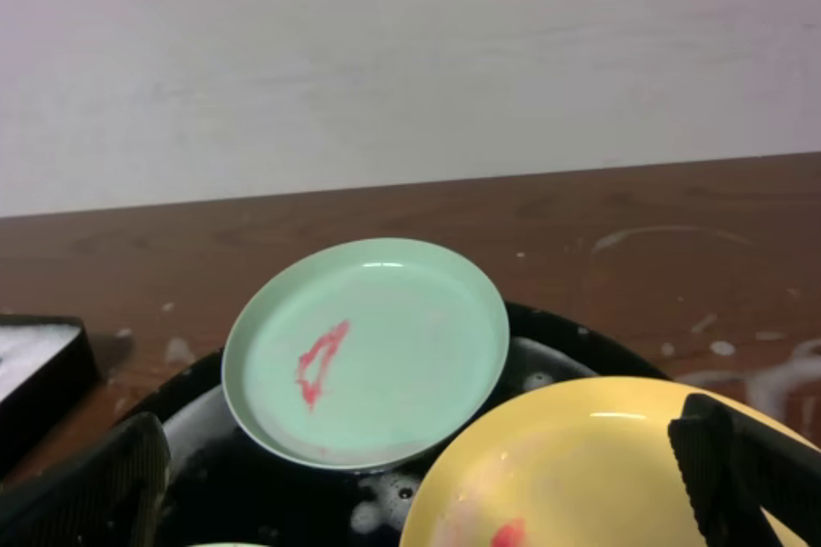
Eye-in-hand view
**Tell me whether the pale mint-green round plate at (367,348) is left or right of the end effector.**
For the pale mint-green round plate at (367,348), it's left.

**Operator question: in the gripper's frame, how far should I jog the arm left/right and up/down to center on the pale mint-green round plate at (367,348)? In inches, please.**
Aligning the claw with the pale mint-green round plate at (367,348) in the gripper frame takes 1.1 in to the left and 5.1 in down.

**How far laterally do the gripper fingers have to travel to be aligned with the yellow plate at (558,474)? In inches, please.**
Close to 3.0 in to the right.

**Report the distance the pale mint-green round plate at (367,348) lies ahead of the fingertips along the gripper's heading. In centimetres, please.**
That'd be 22.2 cm.

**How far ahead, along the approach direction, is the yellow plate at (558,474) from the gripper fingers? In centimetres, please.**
Close to 12.0 cm.

